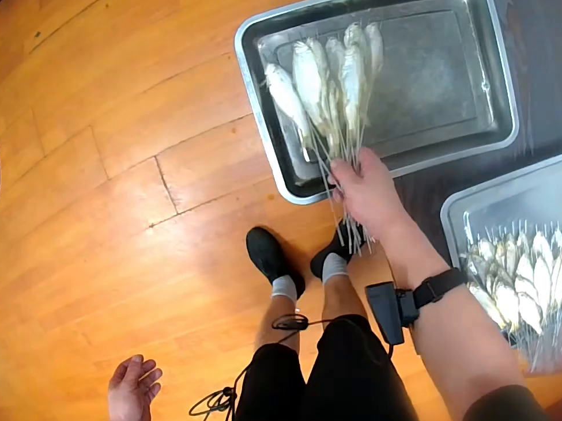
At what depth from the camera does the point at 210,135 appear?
1.031 metres

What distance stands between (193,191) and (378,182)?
2.511ft

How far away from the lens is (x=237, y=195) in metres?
1.078

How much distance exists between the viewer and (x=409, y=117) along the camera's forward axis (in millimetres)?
517

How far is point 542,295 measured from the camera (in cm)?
53.1

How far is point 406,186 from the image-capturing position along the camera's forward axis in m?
0.568

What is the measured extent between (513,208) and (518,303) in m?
0.183

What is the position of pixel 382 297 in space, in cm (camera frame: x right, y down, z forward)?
(10.7, 9.3, 35.9)

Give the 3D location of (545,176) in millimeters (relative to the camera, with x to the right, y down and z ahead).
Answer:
(478, -76, 518)

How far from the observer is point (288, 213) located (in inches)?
43.22

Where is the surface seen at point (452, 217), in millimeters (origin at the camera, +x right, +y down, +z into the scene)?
(295, 9, 561)

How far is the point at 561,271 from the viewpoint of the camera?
1.736ft

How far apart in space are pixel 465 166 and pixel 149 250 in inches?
39.20

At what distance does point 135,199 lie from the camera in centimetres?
109.6

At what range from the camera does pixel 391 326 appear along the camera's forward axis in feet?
1.133

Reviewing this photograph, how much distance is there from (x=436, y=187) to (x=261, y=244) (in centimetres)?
64.3
